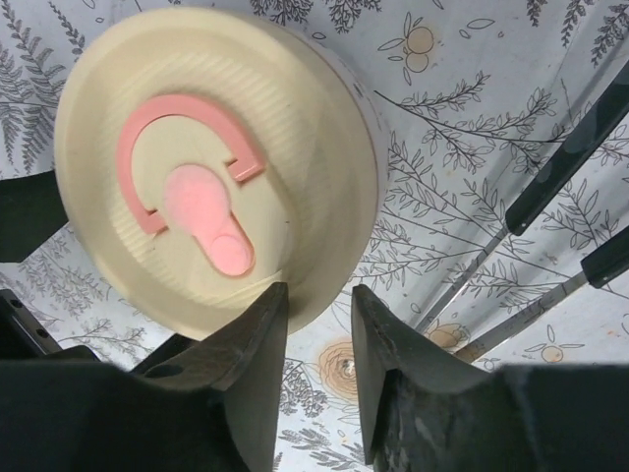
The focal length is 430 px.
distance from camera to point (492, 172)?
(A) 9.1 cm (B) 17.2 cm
B

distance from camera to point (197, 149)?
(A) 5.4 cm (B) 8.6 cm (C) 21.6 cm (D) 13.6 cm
D

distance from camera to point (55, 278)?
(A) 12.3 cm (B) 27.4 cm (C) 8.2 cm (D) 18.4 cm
B

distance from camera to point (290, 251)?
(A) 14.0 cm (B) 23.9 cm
A

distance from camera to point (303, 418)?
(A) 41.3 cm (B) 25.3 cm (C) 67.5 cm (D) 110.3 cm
B

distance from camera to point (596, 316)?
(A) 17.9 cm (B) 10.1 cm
A

